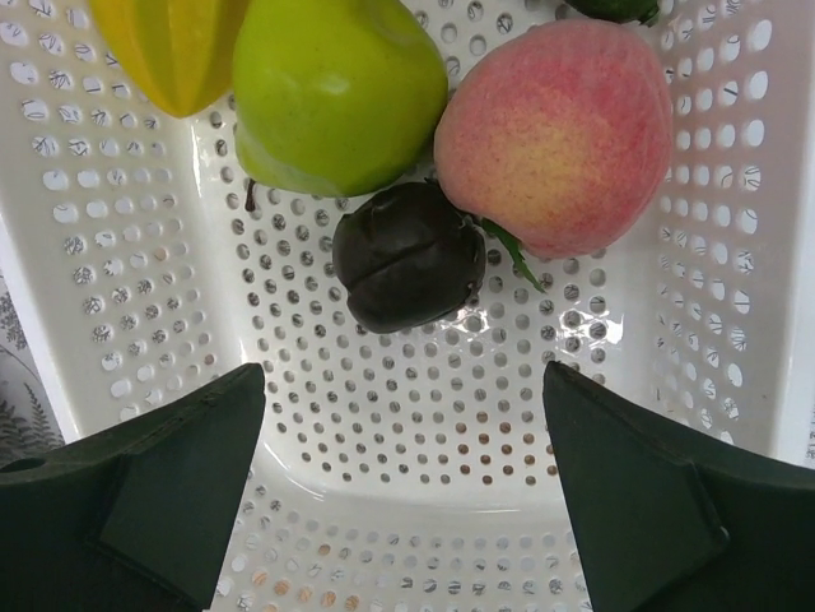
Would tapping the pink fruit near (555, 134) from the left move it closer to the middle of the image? No.
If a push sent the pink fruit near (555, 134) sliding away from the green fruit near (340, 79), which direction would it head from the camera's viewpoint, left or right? Right.
